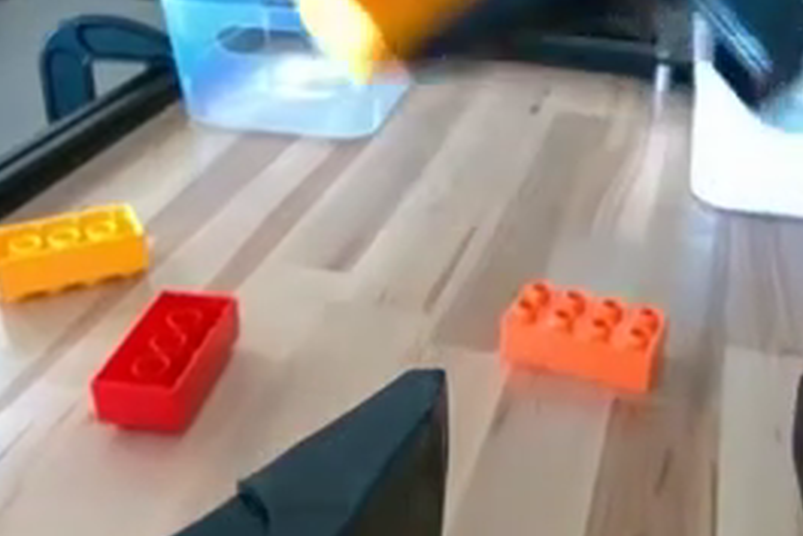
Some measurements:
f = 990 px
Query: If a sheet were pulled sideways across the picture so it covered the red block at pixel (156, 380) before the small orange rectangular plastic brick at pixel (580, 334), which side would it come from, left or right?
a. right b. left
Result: b.
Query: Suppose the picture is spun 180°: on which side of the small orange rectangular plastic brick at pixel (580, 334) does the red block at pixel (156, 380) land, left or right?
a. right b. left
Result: a.
